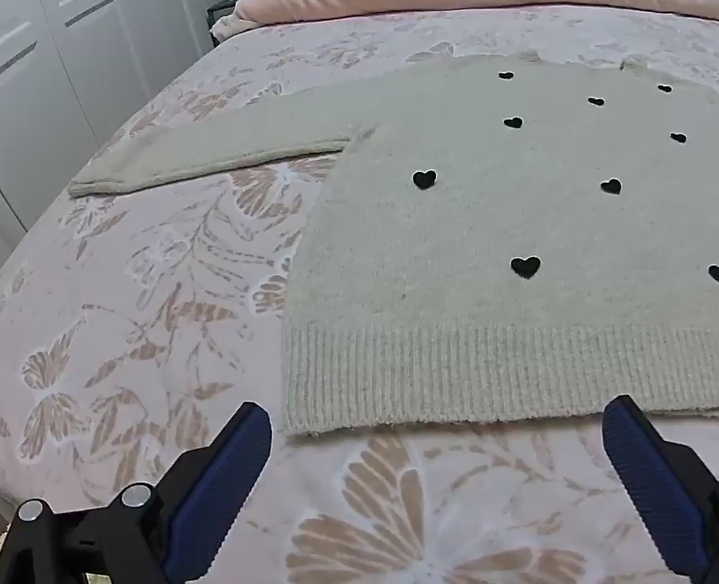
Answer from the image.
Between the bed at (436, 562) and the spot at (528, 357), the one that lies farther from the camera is the spot at (528, 357).
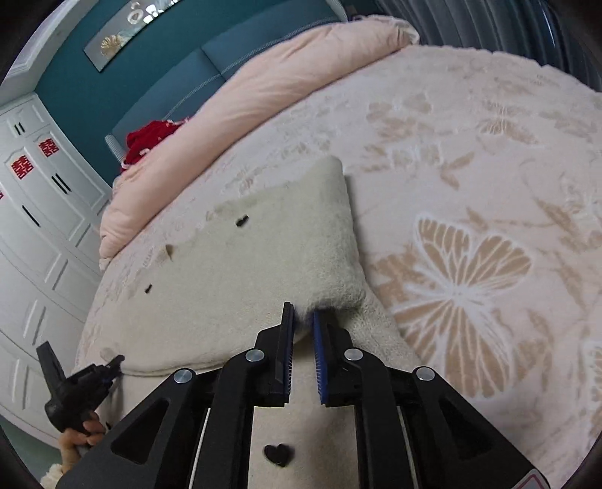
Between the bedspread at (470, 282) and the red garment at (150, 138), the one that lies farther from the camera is the red garment.
